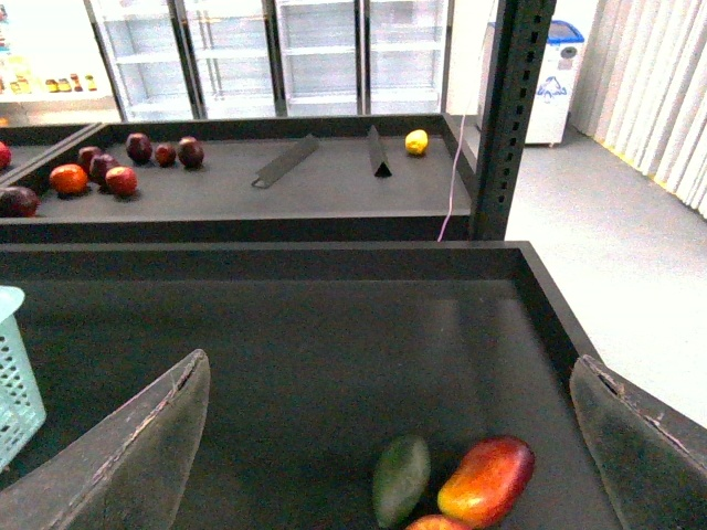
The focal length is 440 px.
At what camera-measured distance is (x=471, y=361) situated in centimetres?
65.1

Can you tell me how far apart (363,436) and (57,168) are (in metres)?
1.130

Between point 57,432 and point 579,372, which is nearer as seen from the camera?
point 579,372

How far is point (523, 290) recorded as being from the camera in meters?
0.755

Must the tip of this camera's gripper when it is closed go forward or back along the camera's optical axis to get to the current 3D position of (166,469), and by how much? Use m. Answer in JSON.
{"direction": "back", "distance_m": 0.020}

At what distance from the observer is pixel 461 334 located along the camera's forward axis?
0.704 m

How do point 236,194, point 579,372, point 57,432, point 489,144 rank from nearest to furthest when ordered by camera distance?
point 579,372 < point 57,432 < point 489,144 < point 236,194

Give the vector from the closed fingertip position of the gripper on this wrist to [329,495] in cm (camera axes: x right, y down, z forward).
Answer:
(-3.4, 22.1, 37.3)

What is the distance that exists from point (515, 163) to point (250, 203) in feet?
2.071

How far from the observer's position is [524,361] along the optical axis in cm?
65.0

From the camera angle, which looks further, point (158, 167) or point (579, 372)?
point (158, 167)

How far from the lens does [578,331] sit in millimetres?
606

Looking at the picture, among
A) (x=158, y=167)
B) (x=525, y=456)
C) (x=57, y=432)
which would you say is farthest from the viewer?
(x=158, y=167)

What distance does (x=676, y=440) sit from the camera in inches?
2.80

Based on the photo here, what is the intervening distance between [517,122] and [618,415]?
2.245 ft

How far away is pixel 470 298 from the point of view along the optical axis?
77.7 cm

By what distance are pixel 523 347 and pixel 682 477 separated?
2.115 ft

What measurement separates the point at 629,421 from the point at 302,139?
1.413m

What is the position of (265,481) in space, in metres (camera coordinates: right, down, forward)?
(-0.099, 0.238, 0.491)

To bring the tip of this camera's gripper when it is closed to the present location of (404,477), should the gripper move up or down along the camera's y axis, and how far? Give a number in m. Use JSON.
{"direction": "down", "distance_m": 0.190}

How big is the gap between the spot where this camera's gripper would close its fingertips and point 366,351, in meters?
0.581

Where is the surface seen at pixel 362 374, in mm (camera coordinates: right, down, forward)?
(13, 150, 632)

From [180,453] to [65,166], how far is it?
1.359 metres

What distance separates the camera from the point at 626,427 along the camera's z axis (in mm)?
81

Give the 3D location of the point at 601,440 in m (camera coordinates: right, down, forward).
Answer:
(0.050, 0.035, 0.089)

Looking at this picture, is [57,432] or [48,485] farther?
[57,432]

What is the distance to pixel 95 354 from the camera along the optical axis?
66.9 centimetres
